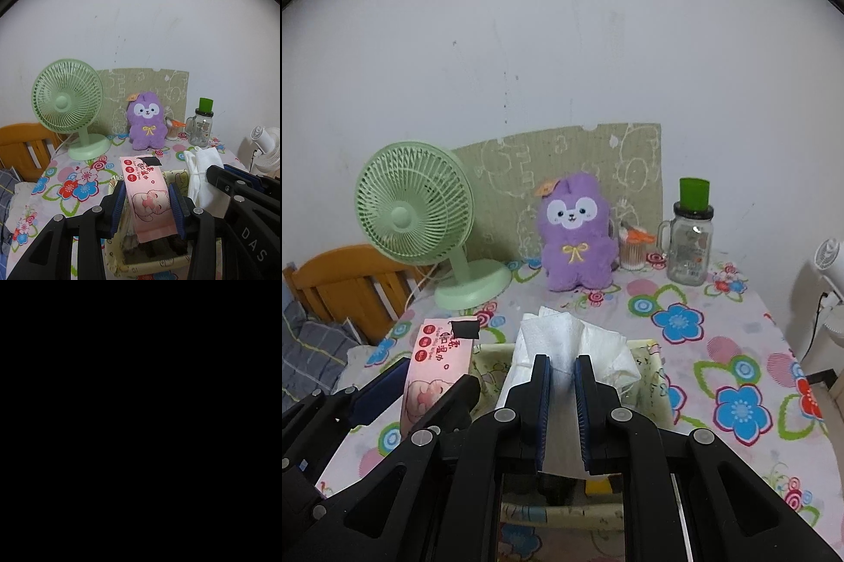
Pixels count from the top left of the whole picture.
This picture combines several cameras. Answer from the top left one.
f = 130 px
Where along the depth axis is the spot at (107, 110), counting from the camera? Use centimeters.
54.0
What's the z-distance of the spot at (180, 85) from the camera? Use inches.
20.0
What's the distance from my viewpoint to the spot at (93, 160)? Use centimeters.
41.7
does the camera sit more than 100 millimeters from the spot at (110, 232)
No.
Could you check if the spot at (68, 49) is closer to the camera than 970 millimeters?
Yes.
